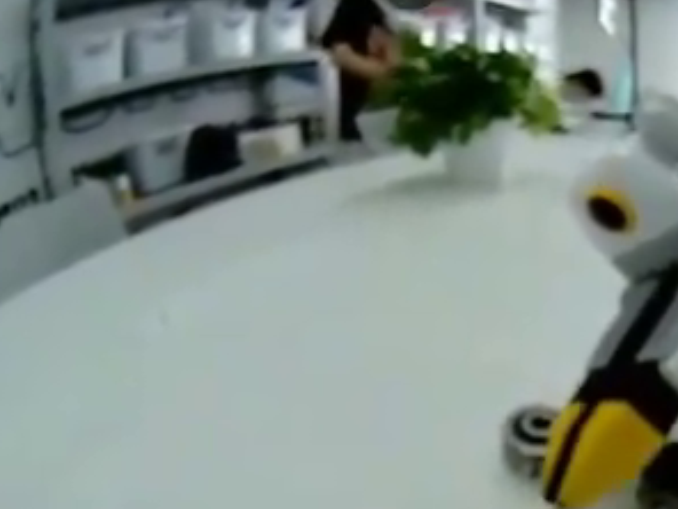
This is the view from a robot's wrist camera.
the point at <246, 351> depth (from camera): 0.411 metres
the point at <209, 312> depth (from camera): 0.515 metres
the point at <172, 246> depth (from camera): 0.886 metres
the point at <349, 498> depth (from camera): 0.227 metres
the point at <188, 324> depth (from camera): 0.501 metres
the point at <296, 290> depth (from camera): 0.524 metres
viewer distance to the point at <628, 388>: 0.164 metres
